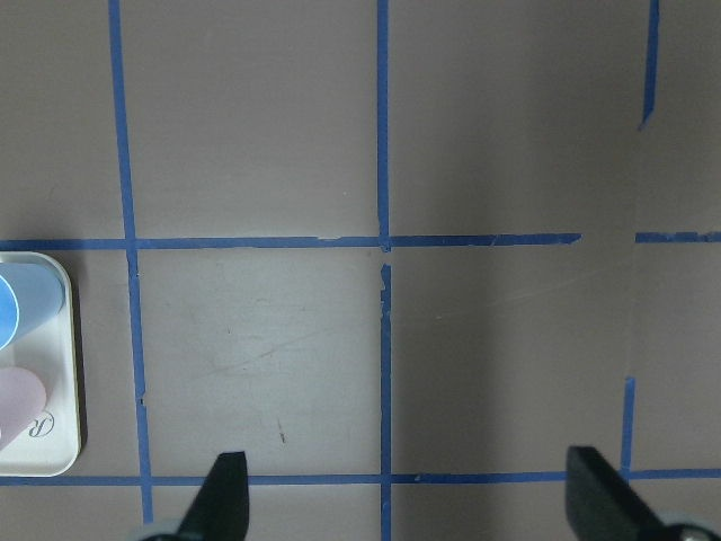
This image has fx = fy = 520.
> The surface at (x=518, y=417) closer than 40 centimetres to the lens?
No
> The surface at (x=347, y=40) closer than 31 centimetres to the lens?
No
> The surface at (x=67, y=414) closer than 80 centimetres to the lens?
Yes
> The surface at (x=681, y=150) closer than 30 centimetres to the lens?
No
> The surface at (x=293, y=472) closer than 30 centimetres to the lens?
No
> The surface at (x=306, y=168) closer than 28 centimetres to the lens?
No
